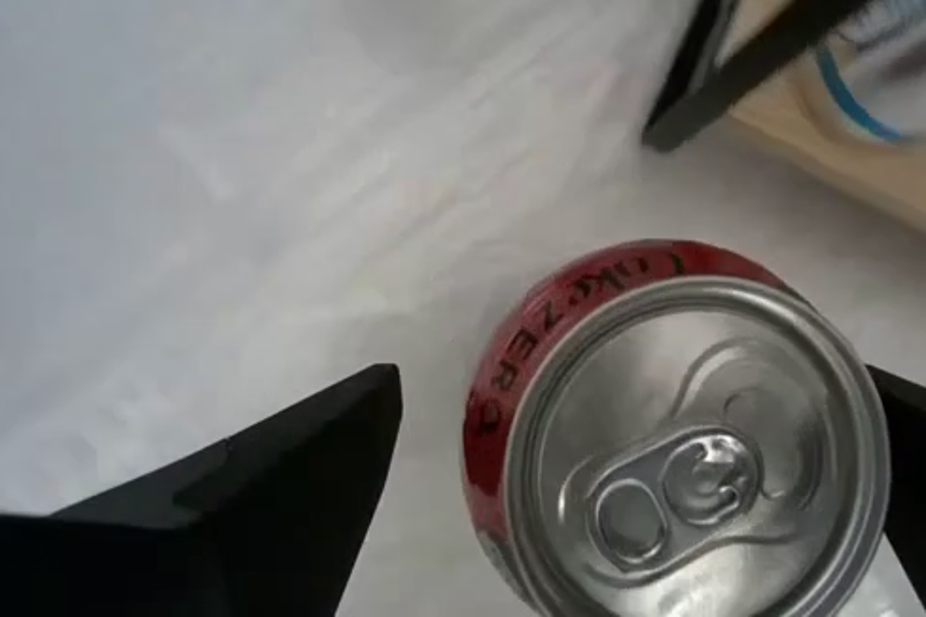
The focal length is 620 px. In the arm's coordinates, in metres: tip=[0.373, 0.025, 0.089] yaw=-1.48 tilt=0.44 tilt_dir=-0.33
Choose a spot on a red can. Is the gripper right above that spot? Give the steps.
Red can: at (682, 438)
Spot straight below the gripper: (613, 388)
Offset right in the image ~ 0.002 m
Offset up in the image ~ -0.003 m
Image right, in the arm's axes = (cos(yaw), sin(yaw)) = (cos(-1.48), sin(-1.48)) = (0.091, -0.996)
Image up, in the arm's axes = (-sin(yaw), cos(yaw)) = (0.996, 0.091)
Move = offset right * image right + offset up * image up = 0.002 * (0.091, -0.996) + (-0.003) * (0.996, 0.091) = (-0.003, -0.002) m
New position = tip + move = (0.373, 0.025) + (-0.003, -0.002) = (0.370, 0.023) m
Distance to move = sqrt((-0.003)**2 + (-0.002)**2) = 0.004 m
Lined up (within 0.02 m)? 0.004 < 0.02, so yes
